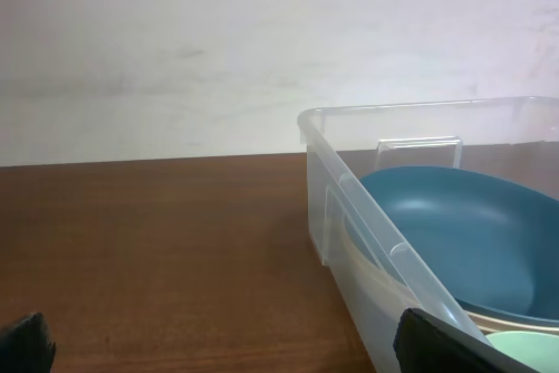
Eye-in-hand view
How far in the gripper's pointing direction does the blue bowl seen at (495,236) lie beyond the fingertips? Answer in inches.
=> 9.0 in.
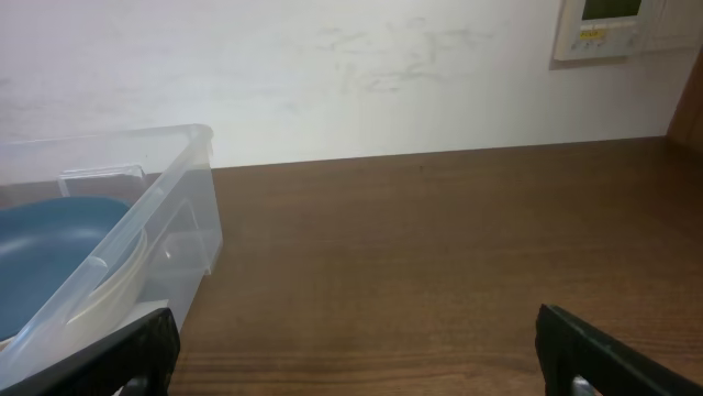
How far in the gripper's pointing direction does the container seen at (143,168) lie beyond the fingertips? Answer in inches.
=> 11.9 in.
